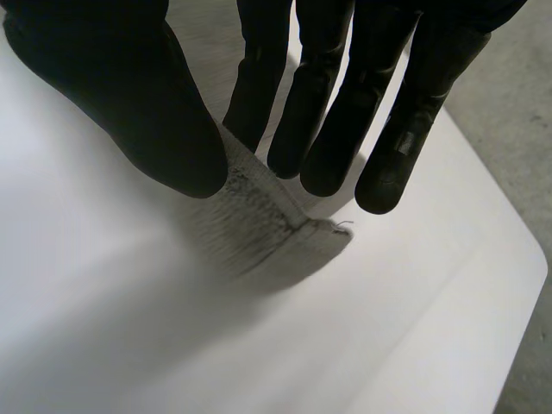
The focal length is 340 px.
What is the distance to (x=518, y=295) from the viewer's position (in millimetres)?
518

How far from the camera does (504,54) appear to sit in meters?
0.57

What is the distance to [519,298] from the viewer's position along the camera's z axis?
1.684 ft

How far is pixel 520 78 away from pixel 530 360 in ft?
1.85

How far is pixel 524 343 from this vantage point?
690mm

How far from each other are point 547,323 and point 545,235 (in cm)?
17.9

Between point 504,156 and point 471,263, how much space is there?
9.98 inches

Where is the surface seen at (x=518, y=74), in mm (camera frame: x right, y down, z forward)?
(412, -217, 564)

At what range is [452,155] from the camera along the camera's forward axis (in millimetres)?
596

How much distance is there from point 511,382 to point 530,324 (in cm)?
15.9

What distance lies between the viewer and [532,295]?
1.761 ft

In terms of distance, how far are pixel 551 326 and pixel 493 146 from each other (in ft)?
1.20

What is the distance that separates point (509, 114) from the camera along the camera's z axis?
590mm

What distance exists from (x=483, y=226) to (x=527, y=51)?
0.29 metres

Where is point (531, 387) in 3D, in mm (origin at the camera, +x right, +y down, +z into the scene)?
(542, 385, 707)

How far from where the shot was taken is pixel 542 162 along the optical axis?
579mm

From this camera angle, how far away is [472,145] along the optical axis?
64.7 centimetres

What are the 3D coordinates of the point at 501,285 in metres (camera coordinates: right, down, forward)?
(0.343, 0.121, 0.505)
